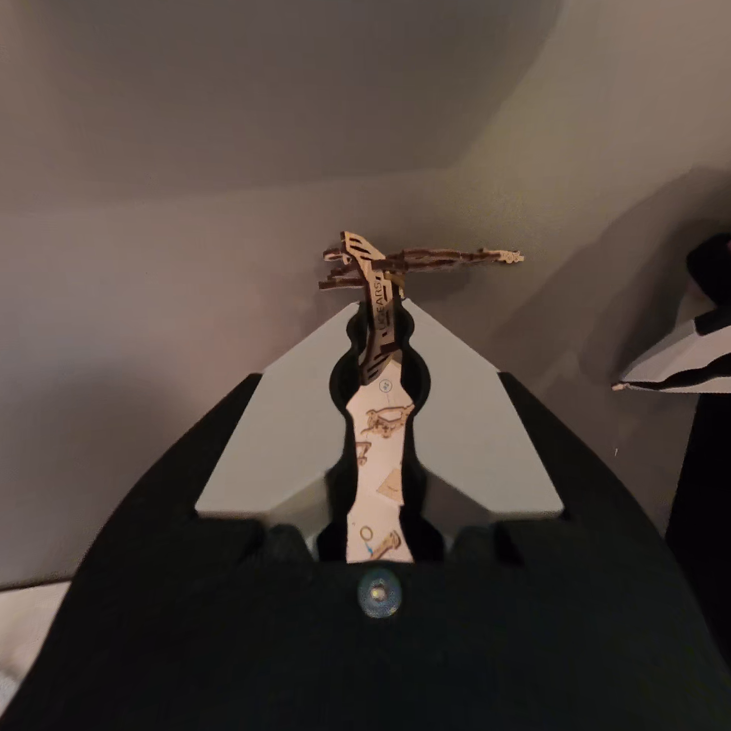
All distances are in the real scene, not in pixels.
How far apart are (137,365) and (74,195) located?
0.281ft

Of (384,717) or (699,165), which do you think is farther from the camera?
(699,165)

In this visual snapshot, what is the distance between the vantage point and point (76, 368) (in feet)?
0.641

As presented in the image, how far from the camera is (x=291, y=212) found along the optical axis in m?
0.190

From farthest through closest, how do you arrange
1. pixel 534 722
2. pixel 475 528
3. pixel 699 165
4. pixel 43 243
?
pixel 699 165 → pixel 43 243 → pixel 475 528 → pixel 534 722

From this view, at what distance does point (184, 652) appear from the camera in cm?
4.8

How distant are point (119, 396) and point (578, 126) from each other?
305mm

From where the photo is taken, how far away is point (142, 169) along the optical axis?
17.2 centimetres

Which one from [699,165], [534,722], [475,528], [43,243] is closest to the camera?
[534,722]

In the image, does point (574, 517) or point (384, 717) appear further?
point (574, 517)

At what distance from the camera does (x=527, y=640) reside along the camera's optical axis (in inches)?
1.83

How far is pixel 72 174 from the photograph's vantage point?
0.551 feet

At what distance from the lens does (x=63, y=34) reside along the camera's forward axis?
0.151 meters

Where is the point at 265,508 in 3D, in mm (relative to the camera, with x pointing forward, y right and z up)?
(66, -17, -25)

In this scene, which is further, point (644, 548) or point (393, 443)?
point (393, 443)

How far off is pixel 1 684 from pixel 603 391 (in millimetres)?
423

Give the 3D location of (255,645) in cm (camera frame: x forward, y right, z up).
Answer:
(4.8, -1.3, -3.4)

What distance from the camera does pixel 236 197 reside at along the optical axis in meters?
0.183

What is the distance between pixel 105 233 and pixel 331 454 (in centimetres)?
17.8

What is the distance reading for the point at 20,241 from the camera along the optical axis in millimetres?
173

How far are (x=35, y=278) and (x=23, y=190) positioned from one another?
0.040 metres

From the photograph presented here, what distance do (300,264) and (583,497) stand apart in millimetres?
173

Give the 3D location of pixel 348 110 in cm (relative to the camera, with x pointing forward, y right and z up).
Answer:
(17.9, -0.8, 13.3)
